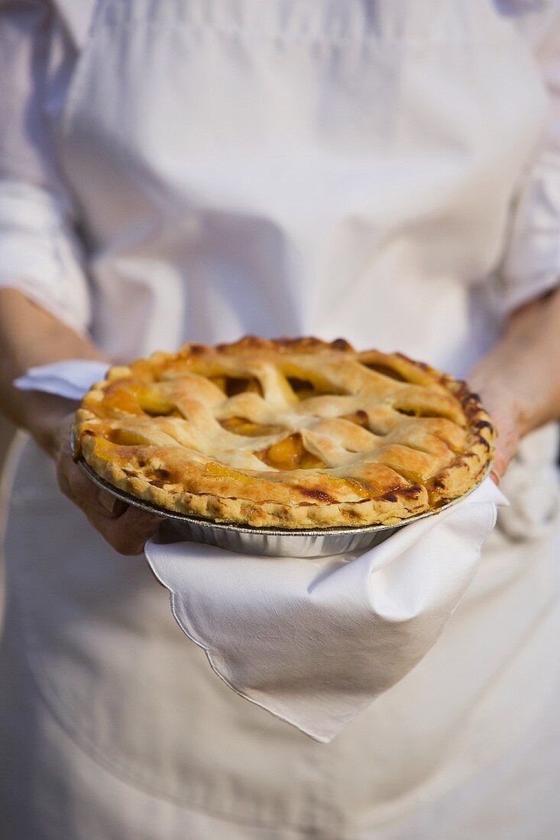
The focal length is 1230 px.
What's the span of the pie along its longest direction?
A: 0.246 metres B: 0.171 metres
A
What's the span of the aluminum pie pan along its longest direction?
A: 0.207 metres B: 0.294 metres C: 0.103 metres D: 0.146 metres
A
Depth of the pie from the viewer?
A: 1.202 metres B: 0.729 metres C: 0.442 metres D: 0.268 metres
B
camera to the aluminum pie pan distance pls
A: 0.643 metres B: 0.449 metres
A
